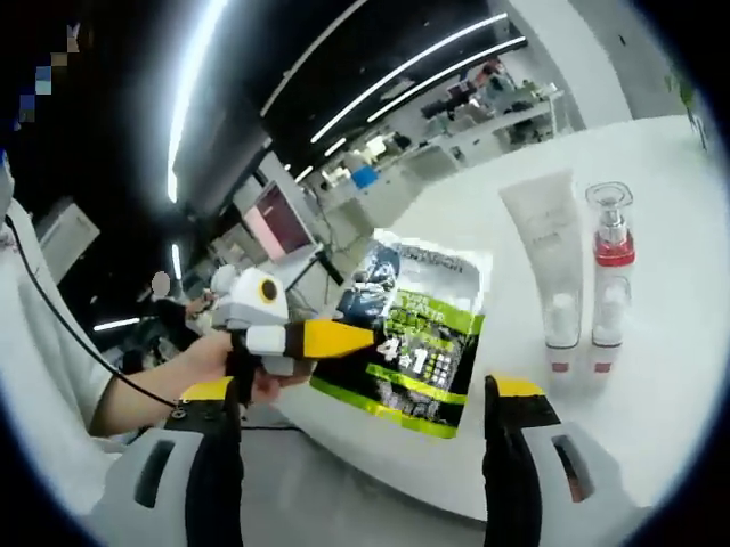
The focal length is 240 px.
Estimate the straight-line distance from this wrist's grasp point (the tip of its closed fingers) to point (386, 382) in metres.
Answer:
0.023

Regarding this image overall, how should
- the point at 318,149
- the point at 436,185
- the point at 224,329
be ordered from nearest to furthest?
the point at 224,329, the point at 436,185, the point at 318,149

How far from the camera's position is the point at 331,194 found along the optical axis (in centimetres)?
354.0

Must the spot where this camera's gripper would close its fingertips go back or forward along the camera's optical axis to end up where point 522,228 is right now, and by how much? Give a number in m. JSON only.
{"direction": "forward", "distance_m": 0.022}

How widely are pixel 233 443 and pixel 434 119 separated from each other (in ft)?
15.875

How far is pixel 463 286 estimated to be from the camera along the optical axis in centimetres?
15.5

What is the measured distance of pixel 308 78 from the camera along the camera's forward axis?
2.709 meters

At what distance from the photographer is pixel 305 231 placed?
67.4 centimetres

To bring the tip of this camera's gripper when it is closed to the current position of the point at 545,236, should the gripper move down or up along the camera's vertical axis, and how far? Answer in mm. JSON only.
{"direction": "up", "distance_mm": 84}

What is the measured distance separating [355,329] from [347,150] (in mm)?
5023

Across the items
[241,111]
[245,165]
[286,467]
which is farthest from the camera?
[245,165]

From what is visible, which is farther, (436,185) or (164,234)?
(164,234)

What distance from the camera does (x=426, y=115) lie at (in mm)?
3719

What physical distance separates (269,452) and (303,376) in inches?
10.55

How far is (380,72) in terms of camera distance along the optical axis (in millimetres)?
3052

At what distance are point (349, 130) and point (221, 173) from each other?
444.1 cm

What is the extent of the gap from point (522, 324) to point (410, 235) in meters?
0.525

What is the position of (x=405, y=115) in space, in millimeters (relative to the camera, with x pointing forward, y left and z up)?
(3848, -852, 3045)

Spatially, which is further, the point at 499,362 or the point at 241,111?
the point at 241,111

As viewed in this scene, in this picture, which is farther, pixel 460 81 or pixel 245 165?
pixel 460 81

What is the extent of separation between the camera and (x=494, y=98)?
8.078 ft

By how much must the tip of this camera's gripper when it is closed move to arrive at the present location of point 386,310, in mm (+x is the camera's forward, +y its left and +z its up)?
(39, -6, 31)

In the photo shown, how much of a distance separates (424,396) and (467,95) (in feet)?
15.650

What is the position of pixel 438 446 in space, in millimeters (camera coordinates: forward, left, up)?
(197, -81, -178)

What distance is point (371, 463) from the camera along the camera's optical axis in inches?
8.64

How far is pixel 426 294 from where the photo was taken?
162mm

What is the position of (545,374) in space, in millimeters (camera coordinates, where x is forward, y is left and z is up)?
(181, -191, -103)
